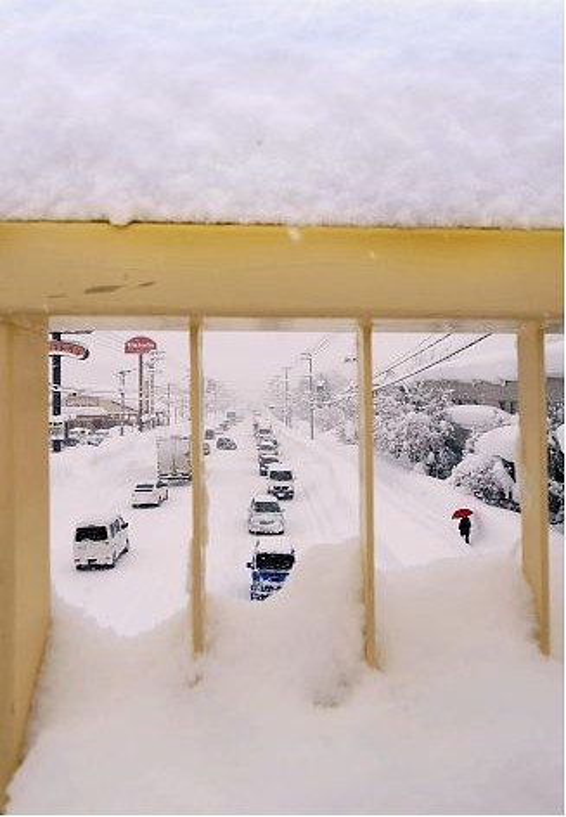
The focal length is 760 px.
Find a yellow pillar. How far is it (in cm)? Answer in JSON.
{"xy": [366, 487], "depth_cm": 61.8}
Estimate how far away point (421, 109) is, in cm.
60.8
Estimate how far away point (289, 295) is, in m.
0.602
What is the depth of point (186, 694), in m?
0.614
